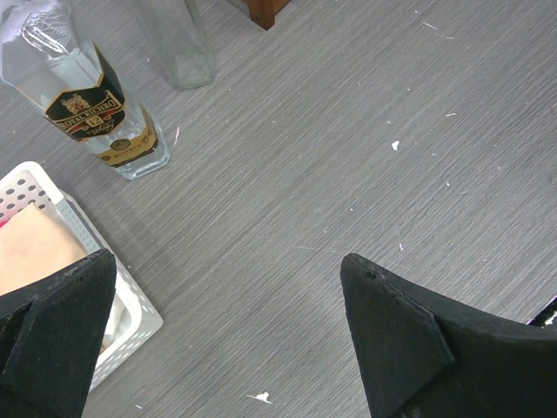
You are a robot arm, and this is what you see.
Q1. If this photo were mirrored side-to-side, on which side of centre would the white basket near (26, 187) be: right or left?
A1. right

Q2. In a horizontally flipped, selfie-style version of this photo, is the labelled bottle near (50, 63) on the right or left?
A2. right

Q3. For someone behind the camera facing the same way, is the labelled bottle near (50, 63) on their left-hand side?
A3. yes

Q4. To centre the white basket near (26, 187) by extending the frame, which side should I extend, left or right?
A4. left

